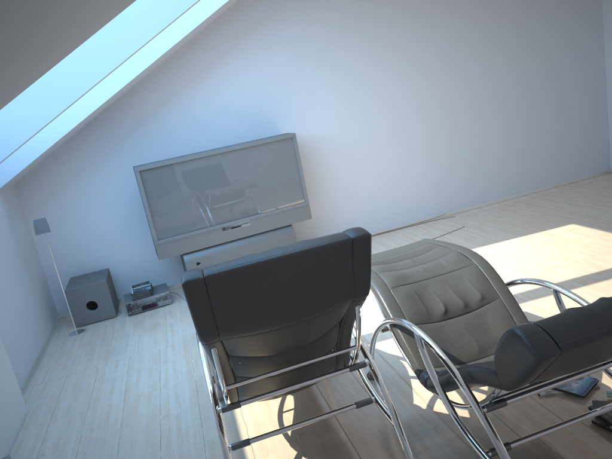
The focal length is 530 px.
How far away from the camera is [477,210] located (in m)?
6.76

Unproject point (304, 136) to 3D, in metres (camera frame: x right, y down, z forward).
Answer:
(-0.02, -1.07, 6.08)

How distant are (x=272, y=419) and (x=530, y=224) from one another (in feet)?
12.9

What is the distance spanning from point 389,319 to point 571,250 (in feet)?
9.49

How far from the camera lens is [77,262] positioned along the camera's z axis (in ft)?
18.6

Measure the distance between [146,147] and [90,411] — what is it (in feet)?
9.58

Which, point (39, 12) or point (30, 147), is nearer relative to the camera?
point (39, 12)

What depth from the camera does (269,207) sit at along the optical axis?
5.68 metres

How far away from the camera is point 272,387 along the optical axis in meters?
2.59

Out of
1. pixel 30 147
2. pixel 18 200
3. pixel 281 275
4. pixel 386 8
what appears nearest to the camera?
pixel 281 275

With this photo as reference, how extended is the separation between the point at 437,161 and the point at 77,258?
4.34 m

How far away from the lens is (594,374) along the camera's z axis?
2.97 metres

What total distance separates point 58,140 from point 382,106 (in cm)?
353

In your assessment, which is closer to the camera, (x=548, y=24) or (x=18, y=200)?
(x=18, y=200)

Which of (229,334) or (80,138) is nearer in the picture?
(229,334)

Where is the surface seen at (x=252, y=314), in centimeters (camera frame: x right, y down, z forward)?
(-21, 33, 206)

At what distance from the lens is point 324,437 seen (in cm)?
289

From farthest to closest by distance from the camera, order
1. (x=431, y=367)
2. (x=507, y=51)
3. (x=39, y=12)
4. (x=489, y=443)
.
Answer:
1. (x=507, y=51)
2. (x=489, y=443)
3. (x=431, y=367)
4. (x=39, y=12)

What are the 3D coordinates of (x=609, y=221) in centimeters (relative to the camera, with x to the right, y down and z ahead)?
(308, -8, 539)

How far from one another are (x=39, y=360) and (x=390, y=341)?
3127 mm

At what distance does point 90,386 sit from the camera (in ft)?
13.2

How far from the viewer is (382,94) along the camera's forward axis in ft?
20.4

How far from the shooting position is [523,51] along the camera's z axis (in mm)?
6611
